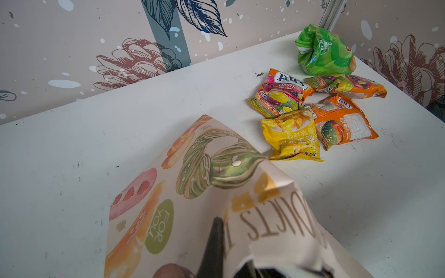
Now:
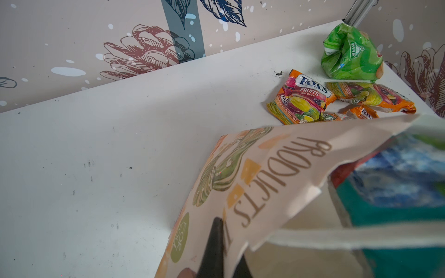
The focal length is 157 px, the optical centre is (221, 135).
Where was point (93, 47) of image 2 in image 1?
[87, 60]
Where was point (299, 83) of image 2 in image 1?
[277, 80]
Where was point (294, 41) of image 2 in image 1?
[273, 47]
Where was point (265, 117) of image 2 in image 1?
[248, 112]
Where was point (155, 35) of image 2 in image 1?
[143, 47]
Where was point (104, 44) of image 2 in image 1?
[97, 57]
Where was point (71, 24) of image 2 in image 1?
[66, 40]
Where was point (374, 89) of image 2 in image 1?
[345, 77]
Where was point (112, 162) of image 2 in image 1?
[100, 163]
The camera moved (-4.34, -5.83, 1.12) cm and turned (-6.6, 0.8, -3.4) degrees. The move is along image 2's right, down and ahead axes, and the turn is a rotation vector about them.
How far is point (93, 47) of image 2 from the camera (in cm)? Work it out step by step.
Match in image 1: (87, 60)
Lens distortion: small, but non-square pixels can throw off triangulation
Depth: about 38.6 cm
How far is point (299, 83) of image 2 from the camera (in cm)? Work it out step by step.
Match in image 1: (277, 80)
Lens distortion: small
Without the rotation = (277, 80) rotated by (6.6, -0.8, 3.4) degrees = (281, 63)
Shift in y = 63 - 83 = -20 px
Pixels from centre = 63 - 135 = -72 px
Depth = (focal length * move down - pixels from centre * move ahead) / shift = (157 * (-5.83) - (-72) * 1.12) / (-20) = (-915.31 - (-80.64)) / (-20) = -834.67 / (-20) = 41.7 cm
